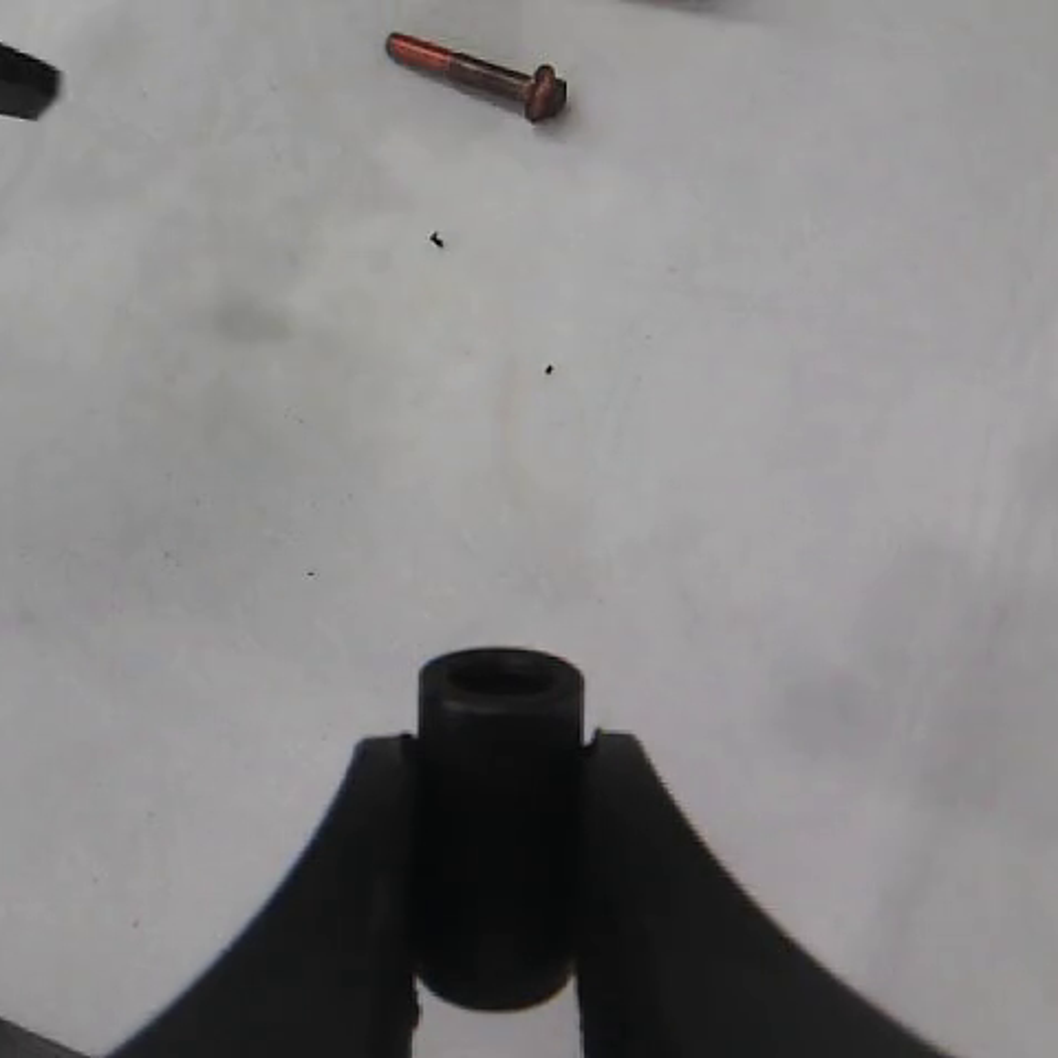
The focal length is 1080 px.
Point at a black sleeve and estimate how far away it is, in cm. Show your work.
Pixel: (499, 847)
Edges: (499, 649), (499, 1010)
Size in pixels = 1010 - 649 = 361 px
Real size ≈ 3.6 cm
Distance from the camera = focal length · real size / size in pixels = 1080 · 3.6 / 361 = 10.8 cm
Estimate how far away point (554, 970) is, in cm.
10.8
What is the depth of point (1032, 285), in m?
0.372
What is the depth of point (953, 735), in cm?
33.5
